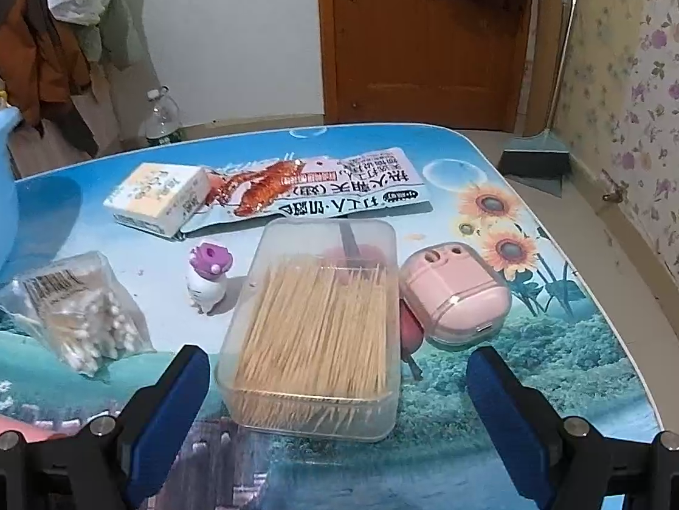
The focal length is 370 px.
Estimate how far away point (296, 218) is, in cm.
21.9
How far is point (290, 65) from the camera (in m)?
1.430
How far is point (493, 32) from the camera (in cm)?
130.3
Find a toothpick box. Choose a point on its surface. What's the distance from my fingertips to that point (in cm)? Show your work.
Where the fingertips would meet: pixel (339, 349), depth ≈ 12.9 cm
Toothpick box: pixel (316, 324), depth ≈ 14.3 cm
Forward = object depth - fingertip depth = 14.3 - 12.9 = 1.4 cm
Right of the fingertips ≈ -0.9 cm
Down from the fingertips ≈ -0.6 cm
Distance = √(forward² + right² + down²) = √(1.4² + (-0.9)² + (-0.6)²) = 1.8 cm
